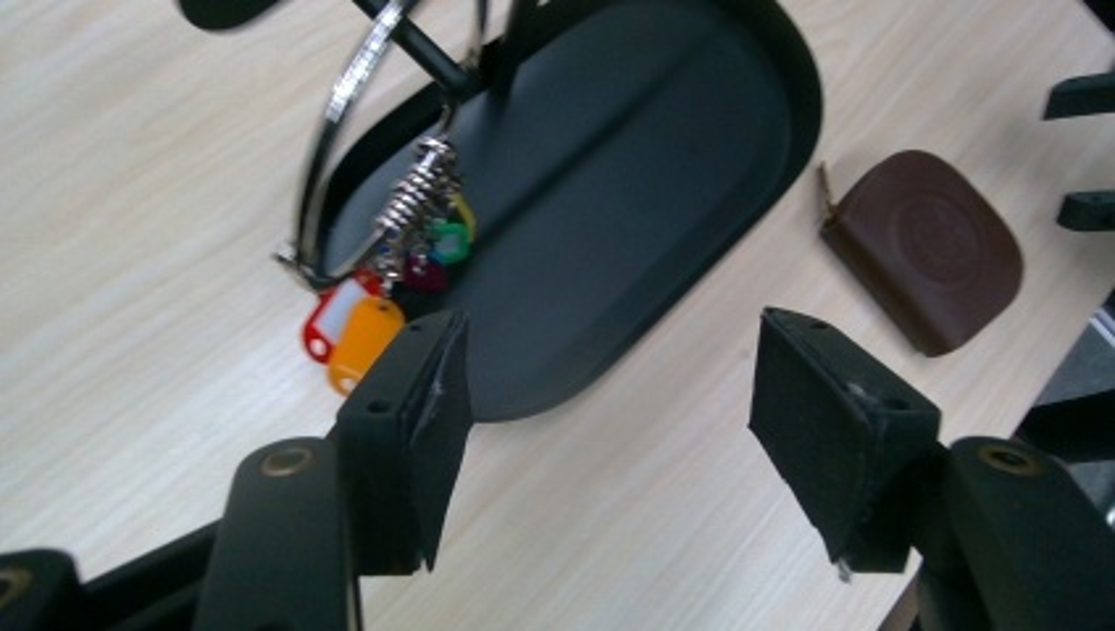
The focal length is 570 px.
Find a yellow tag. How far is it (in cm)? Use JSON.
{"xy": [377, 322], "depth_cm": 22.6}
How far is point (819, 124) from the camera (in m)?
0.312
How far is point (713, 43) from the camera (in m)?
0.332
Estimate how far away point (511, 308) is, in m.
0.283
